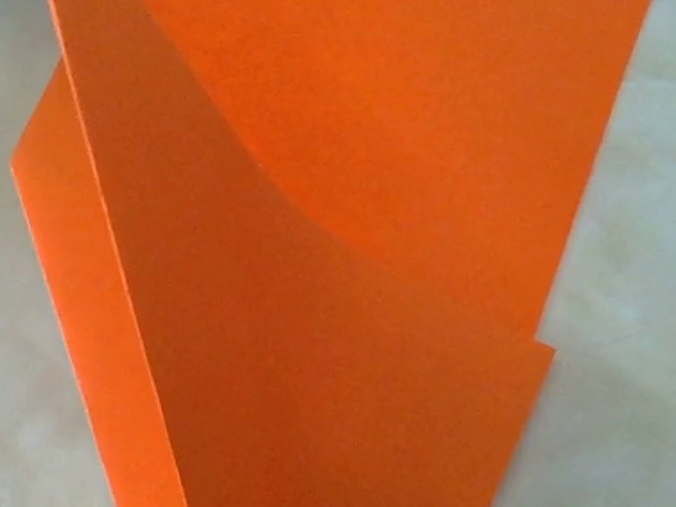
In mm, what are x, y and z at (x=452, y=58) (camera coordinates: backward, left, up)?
(-122, -18, 32)

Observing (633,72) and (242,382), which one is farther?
(633,72)

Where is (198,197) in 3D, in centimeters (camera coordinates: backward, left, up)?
(-8.4, 1.7, 0.7)

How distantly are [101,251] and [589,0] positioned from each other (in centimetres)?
9.2

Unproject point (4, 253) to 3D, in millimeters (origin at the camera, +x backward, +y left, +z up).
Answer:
(-124, 61, 0)

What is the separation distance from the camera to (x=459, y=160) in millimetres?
118

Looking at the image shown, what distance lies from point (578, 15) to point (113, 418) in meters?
0.101

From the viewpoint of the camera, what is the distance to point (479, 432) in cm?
10.5

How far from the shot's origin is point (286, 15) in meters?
0.126

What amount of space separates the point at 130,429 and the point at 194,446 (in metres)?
0.039

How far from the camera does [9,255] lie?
12.4 centimetres

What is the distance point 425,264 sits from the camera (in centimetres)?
11.4

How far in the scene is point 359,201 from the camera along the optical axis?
11.7 centimetres

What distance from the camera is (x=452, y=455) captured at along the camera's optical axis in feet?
0.341

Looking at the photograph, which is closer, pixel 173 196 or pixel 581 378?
pixel 173 196

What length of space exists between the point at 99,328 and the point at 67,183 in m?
0.029

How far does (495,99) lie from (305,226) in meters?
0.037

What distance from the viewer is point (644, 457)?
106 mm

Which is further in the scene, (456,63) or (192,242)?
(456,63)

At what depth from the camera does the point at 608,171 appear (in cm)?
12.0

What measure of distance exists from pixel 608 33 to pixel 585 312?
4.7 cm
